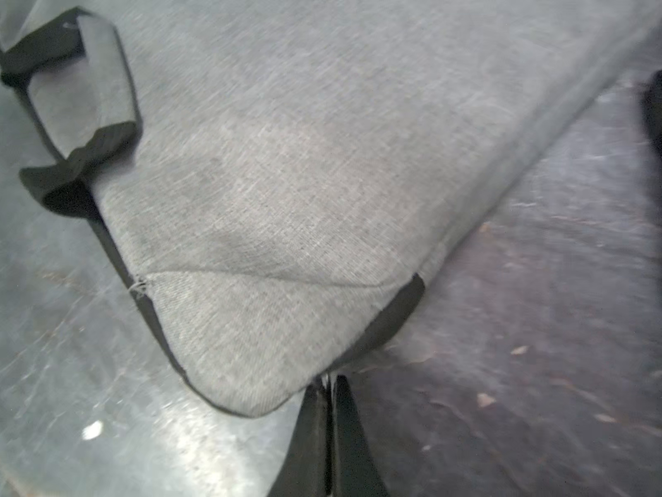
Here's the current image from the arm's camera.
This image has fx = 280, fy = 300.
* **camera depth of the gray laptop bag at (284,193) (millimeters):** 113
* **pixel (399,335) distance from viewpoint (millimeters):** 124
* **pixel (188,159) camera range (millimeters):** 127
* **measured distance the gray laptop bag at (284,193) to pixel (188,159) (millimeters):** 52
* **pixel (409,432) camera distance (millimeters):** 110
* **more distant of pixel (339,140) / pixel (235,68):** pixel (235,68)
